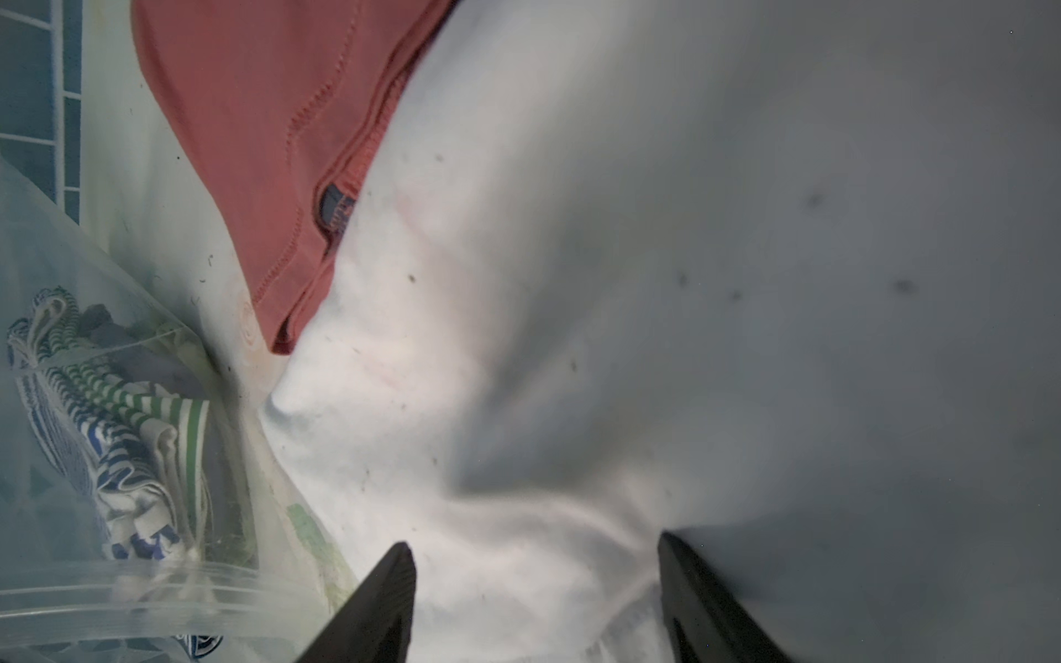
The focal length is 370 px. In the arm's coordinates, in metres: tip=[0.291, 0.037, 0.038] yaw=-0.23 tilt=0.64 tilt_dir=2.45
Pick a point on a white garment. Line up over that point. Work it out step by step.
White garment: at (632, 287)
Spot straight below the gripper: (556, 525)
Offset right in the picture ≈ 0.017 m
Offset up in the picture ≈ 0.063 m
Picture right, in the arm's axes = (cos(yaw), sin(yaw)) = (cos(-0.23), sin(-0.23)) = (0.974, -0.228)
Picture up, in the arm's axes = (-sin(yaw), cos(yaw)) = (0.228, 0.974)
Move = offset right × picture right + offset up × picture up = 0.017 × (0.974, -0.228) + 0.063 × (0.228, 0.974) = (0.031, 0.057) m
Target = tip + move = (0.291, 0.037) + (0.031, 0.057) = (0.322, 0.094) m
Distance to move = √(0.031² + 0.057²) = 0.065 m
Lined up already (within 0.02 m)? 0.065 ≥ 0.02, so no
